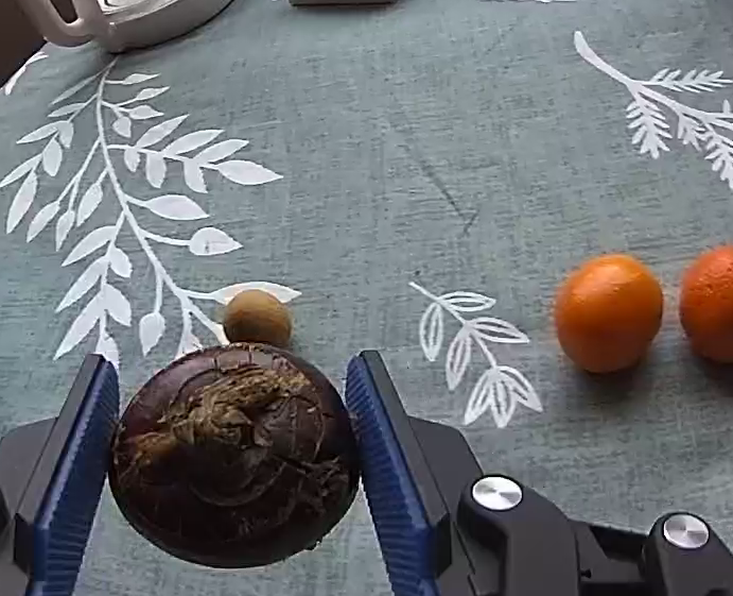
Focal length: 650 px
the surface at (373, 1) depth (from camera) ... 43.4 centimeters.
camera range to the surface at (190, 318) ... 28.6 centimeters.
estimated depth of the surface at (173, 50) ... 46.4 centimeters.
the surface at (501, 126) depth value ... 32.0 centimeters.
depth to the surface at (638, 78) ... 31.3 centimeters.
